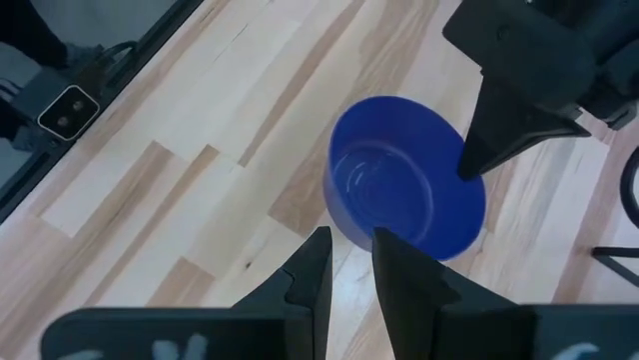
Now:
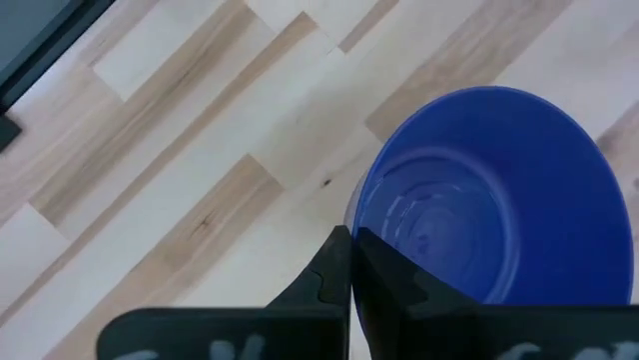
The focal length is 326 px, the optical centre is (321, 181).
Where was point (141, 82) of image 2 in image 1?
[84, 220]
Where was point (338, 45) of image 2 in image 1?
[238, 162]
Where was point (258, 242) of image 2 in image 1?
hidden
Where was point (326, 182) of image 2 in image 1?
[248, 265]
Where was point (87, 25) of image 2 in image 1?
[33, 185]
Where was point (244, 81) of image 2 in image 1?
[169, 203]
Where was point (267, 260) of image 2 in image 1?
hidden
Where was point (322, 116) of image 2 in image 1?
[235, 216]
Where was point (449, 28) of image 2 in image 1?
[314, 136]
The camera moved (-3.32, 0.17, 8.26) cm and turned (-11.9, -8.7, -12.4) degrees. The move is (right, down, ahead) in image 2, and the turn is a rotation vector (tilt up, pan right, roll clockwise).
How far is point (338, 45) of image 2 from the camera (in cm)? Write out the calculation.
Same point in image 1: (238, 162)
Lens distortion: small
Corrected for the turn = (238, 162) rotated by (11.9, 8.7, 12.4) degrees = (300, 81)
Shift in x = 300 - 338 = -38 px
Pixels from centre = 300 - 321 = -21 px
Depth = (focal length · move right - pixels from centre · move ahead) / shift = (326 · (-3.32) - (-21) · 8.26) / (-38) = (-1082.32 - (-173.46)) / (-38) = -908.86 / (-38) = 23.9 cm
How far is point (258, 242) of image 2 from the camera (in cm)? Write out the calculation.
Same point in image 1: hidden, so can't triangulate
Depth ≈ 23.5 cm
